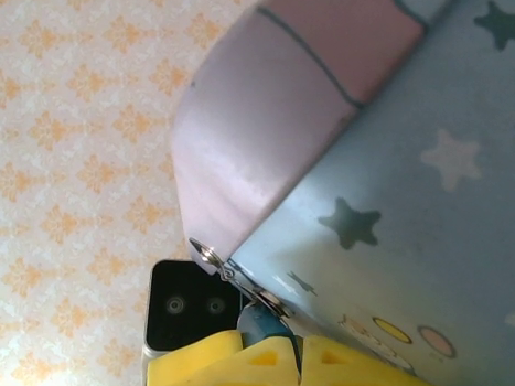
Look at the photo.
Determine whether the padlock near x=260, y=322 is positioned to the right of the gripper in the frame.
Nope.
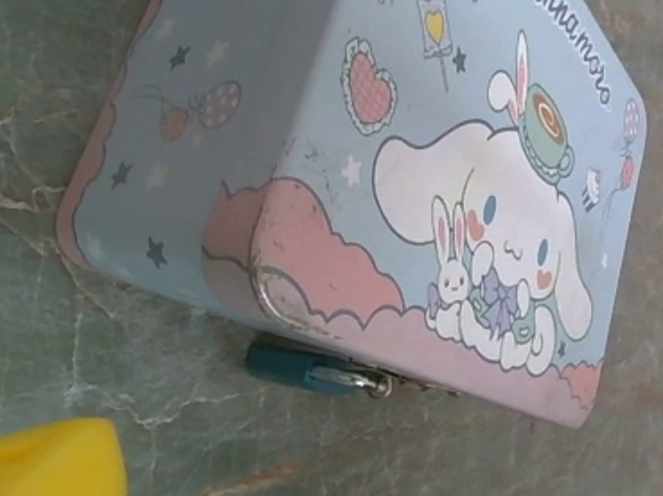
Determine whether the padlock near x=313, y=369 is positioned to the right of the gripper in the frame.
Nope.
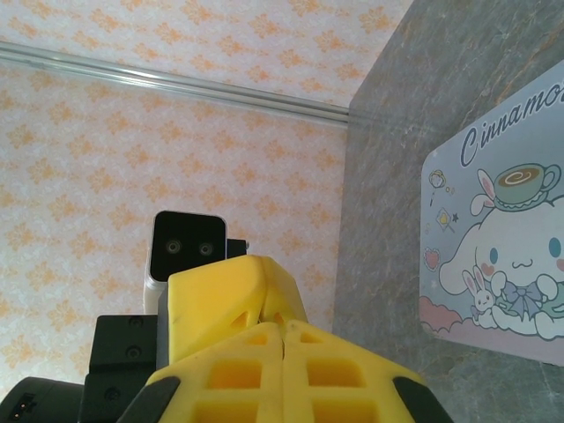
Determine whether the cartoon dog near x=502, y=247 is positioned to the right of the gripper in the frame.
Yep.
